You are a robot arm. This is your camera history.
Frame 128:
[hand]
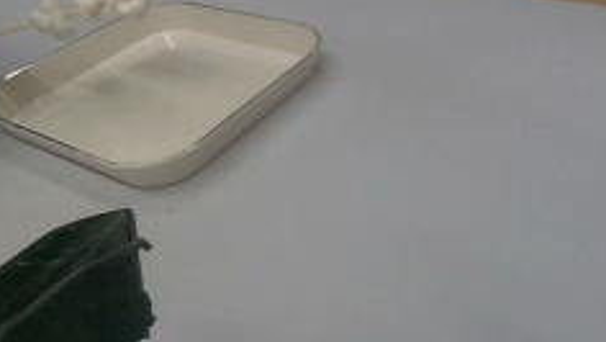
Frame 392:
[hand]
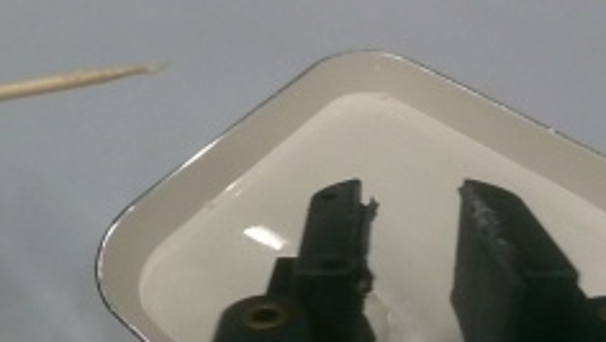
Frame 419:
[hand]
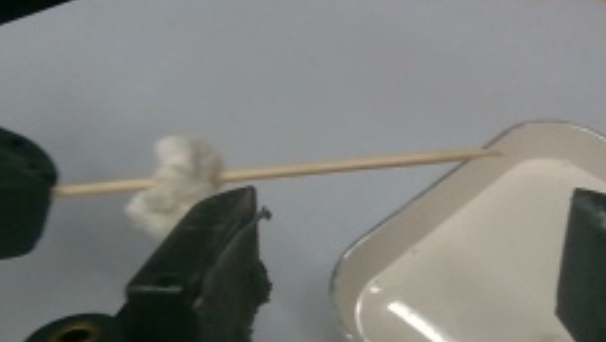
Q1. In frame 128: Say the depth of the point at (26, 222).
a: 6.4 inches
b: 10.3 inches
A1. b

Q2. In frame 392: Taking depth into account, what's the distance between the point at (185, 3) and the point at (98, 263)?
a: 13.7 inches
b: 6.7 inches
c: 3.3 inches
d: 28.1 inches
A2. b

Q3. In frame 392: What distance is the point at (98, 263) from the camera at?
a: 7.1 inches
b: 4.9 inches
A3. a

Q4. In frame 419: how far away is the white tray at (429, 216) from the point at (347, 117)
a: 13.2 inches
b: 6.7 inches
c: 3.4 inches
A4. c

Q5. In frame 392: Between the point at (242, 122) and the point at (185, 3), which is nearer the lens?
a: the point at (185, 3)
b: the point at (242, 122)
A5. b

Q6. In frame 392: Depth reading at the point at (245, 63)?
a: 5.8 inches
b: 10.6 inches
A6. b

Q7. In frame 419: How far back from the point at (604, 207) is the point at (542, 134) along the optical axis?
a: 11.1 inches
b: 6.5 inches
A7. b

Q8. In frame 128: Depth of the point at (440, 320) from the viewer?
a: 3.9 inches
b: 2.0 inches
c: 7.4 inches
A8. c

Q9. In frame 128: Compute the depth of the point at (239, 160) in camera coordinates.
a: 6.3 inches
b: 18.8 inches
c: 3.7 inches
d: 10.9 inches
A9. d

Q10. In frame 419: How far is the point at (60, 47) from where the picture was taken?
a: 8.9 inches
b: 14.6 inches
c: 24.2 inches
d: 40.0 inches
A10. b

